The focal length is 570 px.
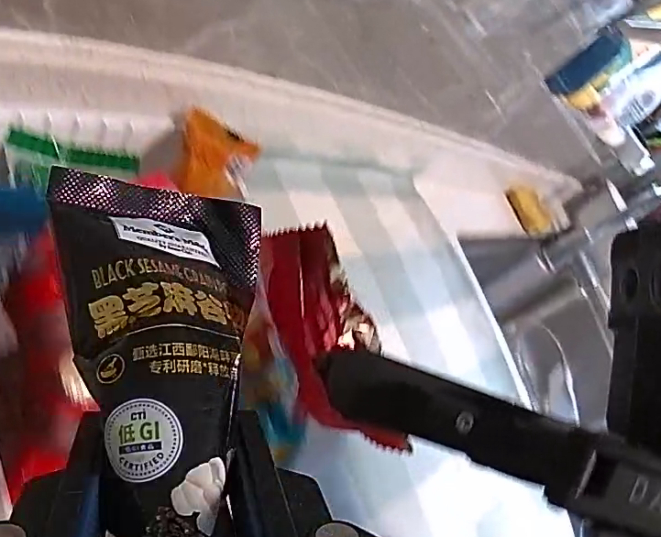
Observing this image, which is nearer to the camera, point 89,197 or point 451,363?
point 89,197

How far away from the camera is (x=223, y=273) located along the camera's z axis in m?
0.114

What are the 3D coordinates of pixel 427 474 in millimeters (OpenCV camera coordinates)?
(79, 150, 400)

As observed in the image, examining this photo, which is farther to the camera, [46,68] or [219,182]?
[219,182]

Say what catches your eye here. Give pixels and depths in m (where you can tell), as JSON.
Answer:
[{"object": "red packet", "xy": [311, 286]}, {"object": "black sesame snack packet", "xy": [162, 323], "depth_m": 0.102}]

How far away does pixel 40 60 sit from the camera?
240 millimetres

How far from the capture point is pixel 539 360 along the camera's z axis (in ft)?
4.360

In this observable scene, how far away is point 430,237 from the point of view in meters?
0.594

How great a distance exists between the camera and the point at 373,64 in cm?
42.7

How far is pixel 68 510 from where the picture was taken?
0.077 metres

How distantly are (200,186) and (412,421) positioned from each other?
200 mm

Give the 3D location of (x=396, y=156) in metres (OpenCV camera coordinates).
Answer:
(0.070, -0.113, 0.571)

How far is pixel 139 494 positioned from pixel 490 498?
1.414 feet

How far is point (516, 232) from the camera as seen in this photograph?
3.055 feet

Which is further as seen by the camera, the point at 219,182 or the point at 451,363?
the point at 451,363

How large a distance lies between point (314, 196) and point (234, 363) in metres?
0.371

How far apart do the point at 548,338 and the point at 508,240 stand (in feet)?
1.754

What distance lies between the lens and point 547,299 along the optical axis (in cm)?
131.9
